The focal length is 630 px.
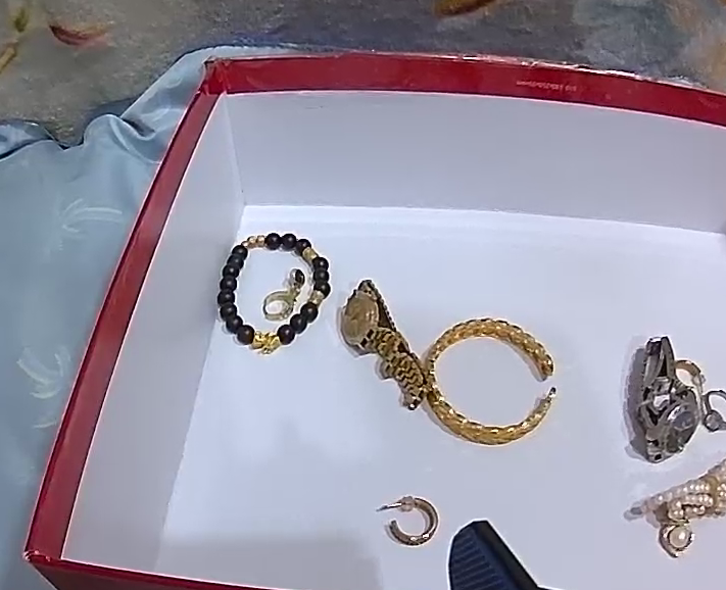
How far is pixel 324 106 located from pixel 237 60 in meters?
0.047

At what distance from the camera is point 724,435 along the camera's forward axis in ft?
0.812

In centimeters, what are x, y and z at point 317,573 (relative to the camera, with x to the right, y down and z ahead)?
(-1.3, 9.6, 20.3)

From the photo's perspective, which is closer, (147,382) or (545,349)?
(147,382)

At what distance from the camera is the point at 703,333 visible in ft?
0.946

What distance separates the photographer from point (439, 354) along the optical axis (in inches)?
10.64

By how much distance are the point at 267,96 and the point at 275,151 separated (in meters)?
0.033

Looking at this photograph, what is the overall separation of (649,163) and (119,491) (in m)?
0.299

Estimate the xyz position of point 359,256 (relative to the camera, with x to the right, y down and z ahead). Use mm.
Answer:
(-1, -19, 314)

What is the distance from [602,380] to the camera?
0.265m

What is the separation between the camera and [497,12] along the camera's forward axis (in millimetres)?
370

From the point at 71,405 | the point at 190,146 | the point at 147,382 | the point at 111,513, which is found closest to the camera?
the point at 71,405

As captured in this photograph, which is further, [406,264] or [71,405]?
[406,264]

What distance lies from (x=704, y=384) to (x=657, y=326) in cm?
3.8

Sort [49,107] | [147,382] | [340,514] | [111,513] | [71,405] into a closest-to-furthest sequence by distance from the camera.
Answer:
[71,405]
[111,513]
[147,382]
[340,514]
[49,107]

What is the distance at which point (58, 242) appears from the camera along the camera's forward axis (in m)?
0.307

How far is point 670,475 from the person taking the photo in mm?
234

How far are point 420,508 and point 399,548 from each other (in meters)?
0.017

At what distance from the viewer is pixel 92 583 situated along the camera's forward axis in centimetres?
11.7

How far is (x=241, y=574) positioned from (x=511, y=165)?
234 millimetres

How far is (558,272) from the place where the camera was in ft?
1.020

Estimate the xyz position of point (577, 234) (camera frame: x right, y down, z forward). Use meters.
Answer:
(0.119, -0.034, 0.332)

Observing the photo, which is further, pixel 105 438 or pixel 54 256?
pixel 54 256
